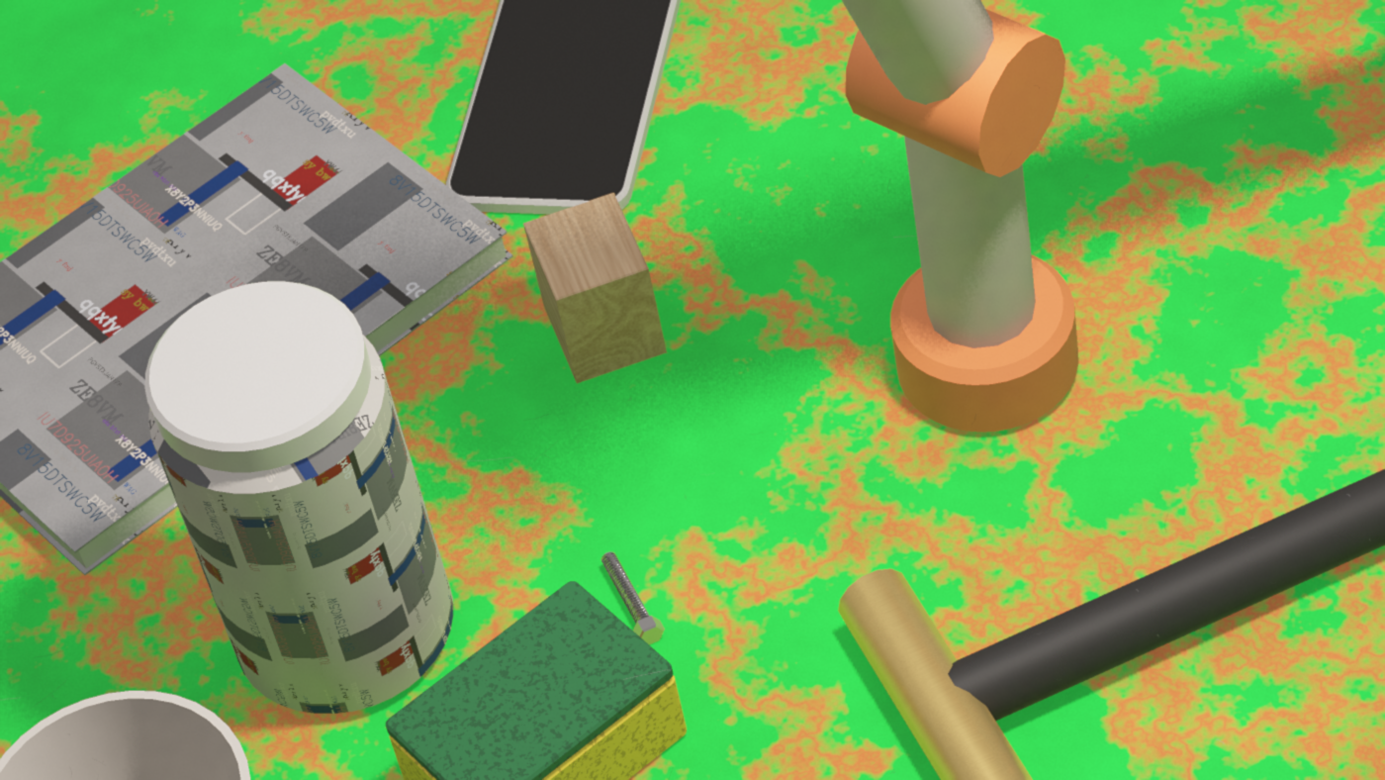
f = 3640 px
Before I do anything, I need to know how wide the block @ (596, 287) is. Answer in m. That'd be about 0.04m.
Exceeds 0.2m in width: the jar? No
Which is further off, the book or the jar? The more distant is the book.
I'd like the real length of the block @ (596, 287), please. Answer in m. close to 0.06m
